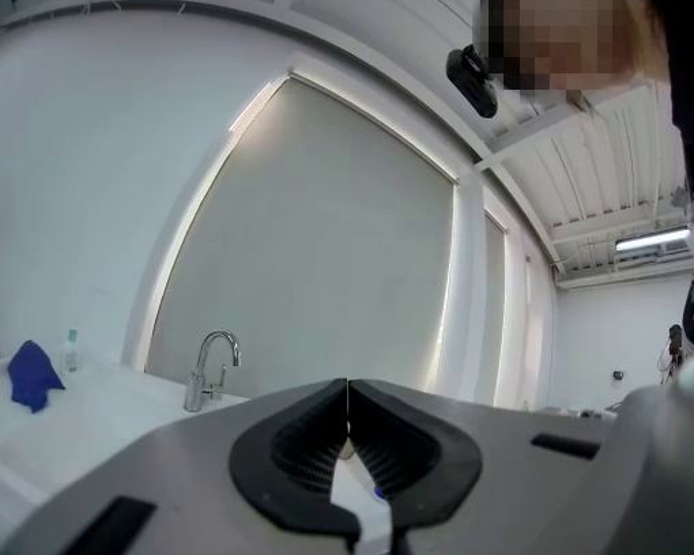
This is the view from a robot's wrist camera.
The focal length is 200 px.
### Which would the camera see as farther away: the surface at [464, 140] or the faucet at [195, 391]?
the surface at [464, 140]

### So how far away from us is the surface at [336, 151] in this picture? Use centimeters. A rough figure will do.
111 centimeters

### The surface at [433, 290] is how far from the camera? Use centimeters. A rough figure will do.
135 centimeters

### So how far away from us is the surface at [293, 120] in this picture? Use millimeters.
1006 millimeters

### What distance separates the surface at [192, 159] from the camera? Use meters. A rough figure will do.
0.59 meters

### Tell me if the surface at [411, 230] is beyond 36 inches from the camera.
yes

